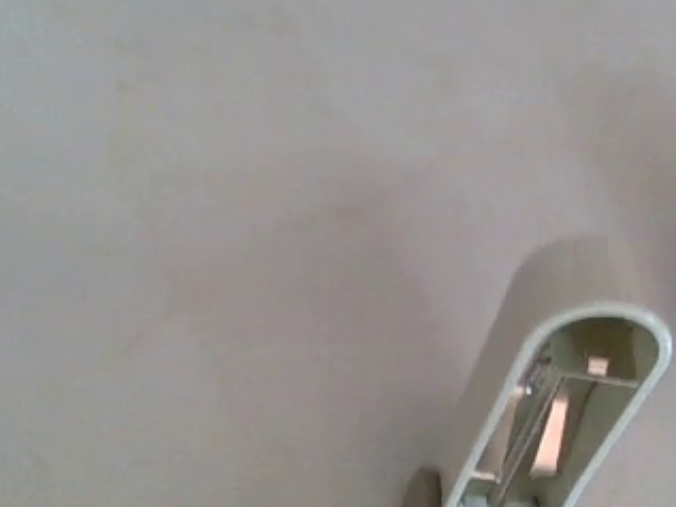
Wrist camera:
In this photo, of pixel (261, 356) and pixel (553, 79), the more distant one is pixel (553, 79).
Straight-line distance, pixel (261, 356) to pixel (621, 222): 90 millimetres.
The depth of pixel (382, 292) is 180 millimetres.
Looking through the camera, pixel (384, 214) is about 186 millimetres away.
